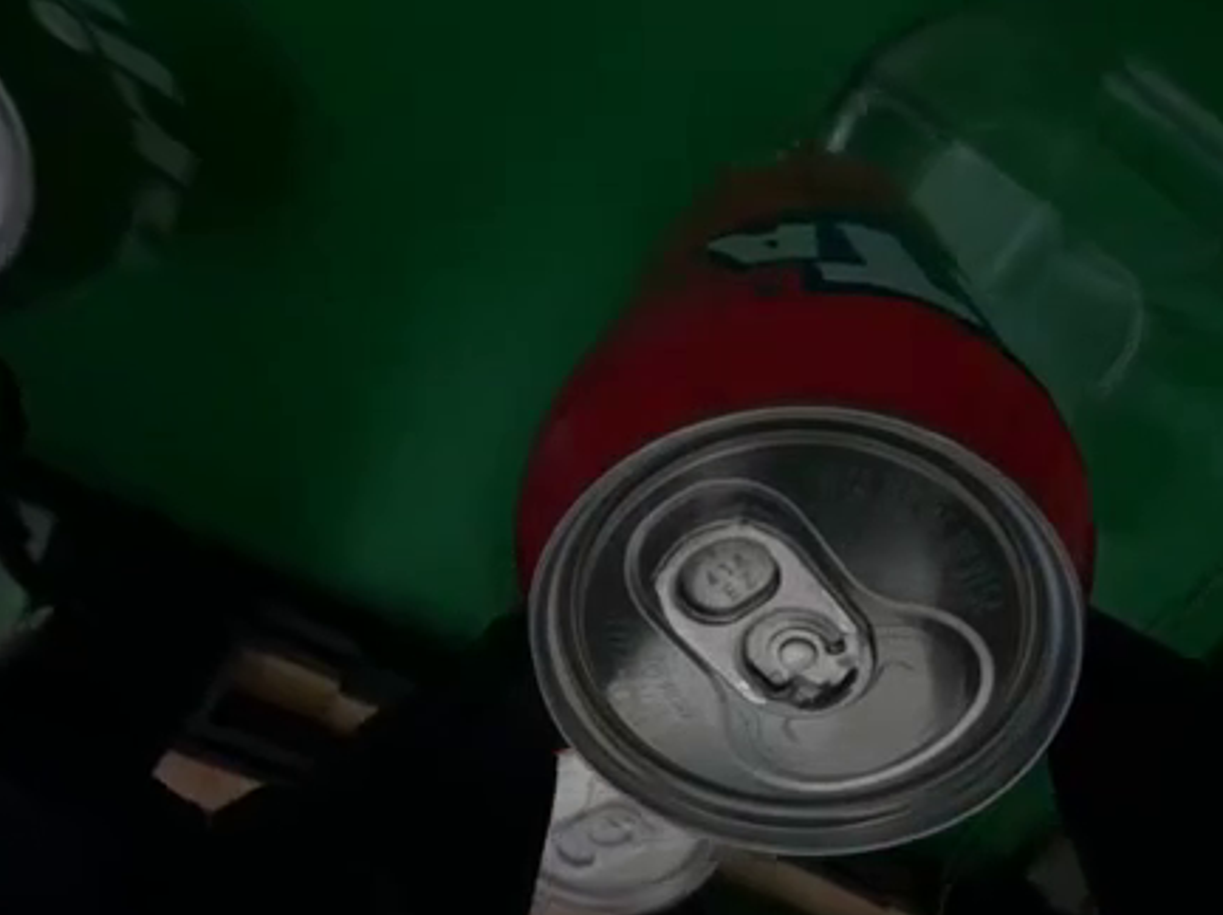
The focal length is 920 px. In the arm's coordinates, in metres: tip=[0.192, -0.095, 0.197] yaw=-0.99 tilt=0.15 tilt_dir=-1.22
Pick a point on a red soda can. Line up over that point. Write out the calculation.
Red soda can: pixel (809, 529)
Going straight down, the gripper lands at: (777, 656)
Gap right in the picture ≈ -0.002 m
Gap up in the picture ≈ 0.024 m
Picture right, in the arm's axes = (cos(yaw), sin(yaw)) = (cos(-0.99), sin(-0.99)) = (0.549, -0.836)
Picture up, in the arm's axes = (-sin(yaw), cos(yaw)) = (0.836, 0.549)
Move = gap right × picture right + gap up × picture up = -0.002 × (0.549, -0.836) + 0.024 × (0.836, 0.549) = (0.019, 0.015) m
Goal = tip + move = (0.192, -0.095) + (0.019, 0.015) = (0.211, -0.080) m
Length of the move = √(0.019² + 0.015²) = 0.024 m
Already lined up (within 0.02 m)? 0.024 ≥ 0.02, so no
